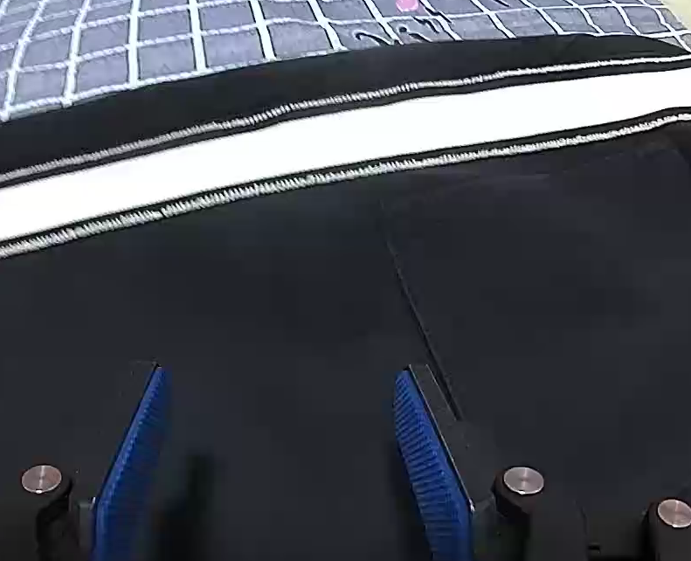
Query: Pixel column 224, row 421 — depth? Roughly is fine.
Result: 7 inches
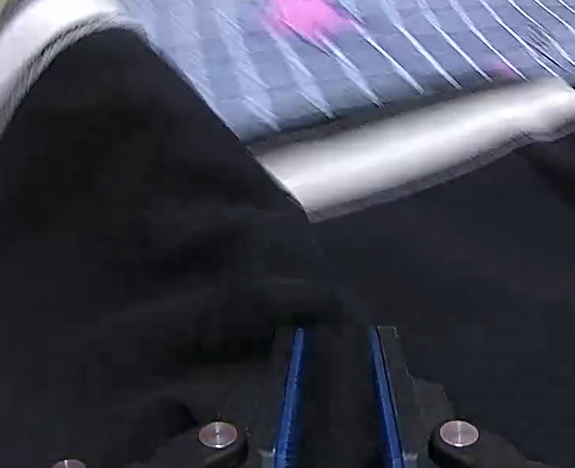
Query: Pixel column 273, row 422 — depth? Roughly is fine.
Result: 3 inches
